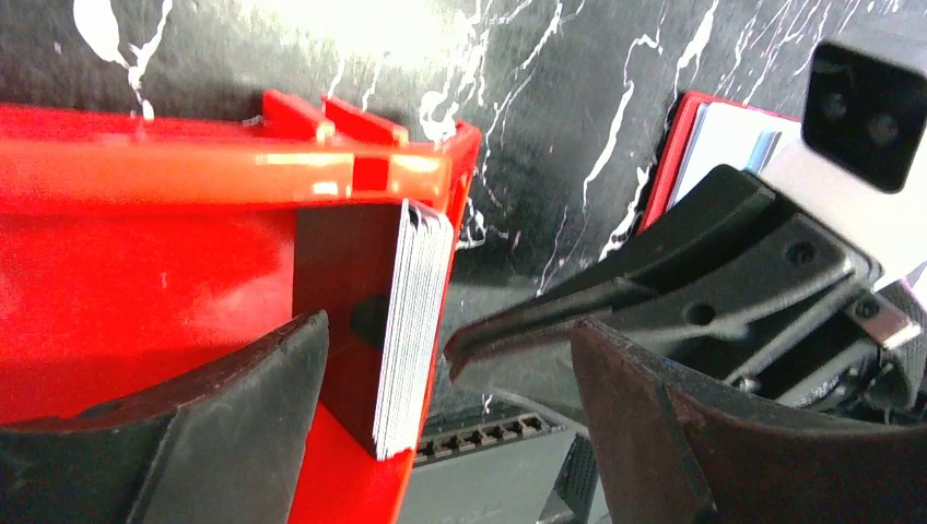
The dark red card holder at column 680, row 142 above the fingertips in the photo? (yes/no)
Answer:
yes
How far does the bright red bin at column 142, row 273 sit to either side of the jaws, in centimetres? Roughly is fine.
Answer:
left: 9 centimetres
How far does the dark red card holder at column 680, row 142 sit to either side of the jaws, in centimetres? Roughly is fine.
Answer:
right: 12 centimetres
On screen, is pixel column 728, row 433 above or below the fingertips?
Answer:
below
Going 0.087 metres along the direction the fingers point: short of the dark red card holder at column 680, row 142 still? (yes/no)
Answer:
yes
